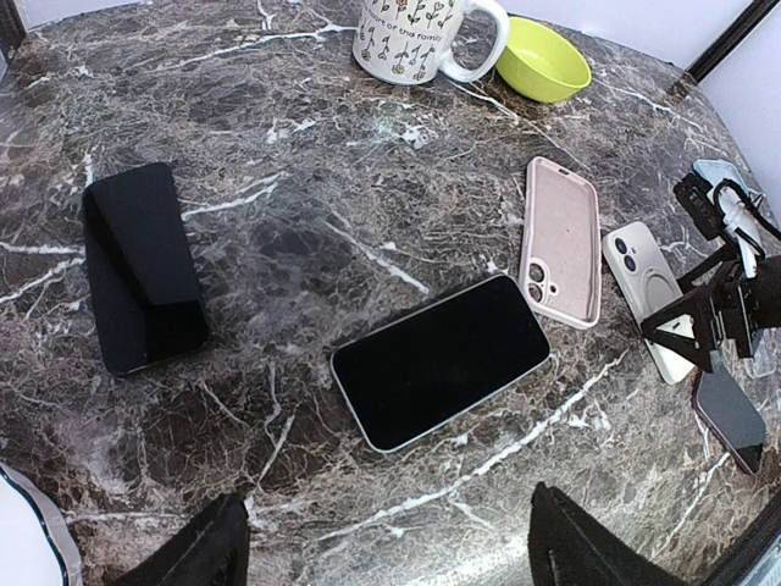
Q1. To back off from the black phone @ (x=144, y=289), should the gripper head right or left in the camera's view?
A1. right

Q2. To drag the black phone @ (x=144, y=289) toward the centre of the photo, which way should it be pulled, right or left?
A2. right

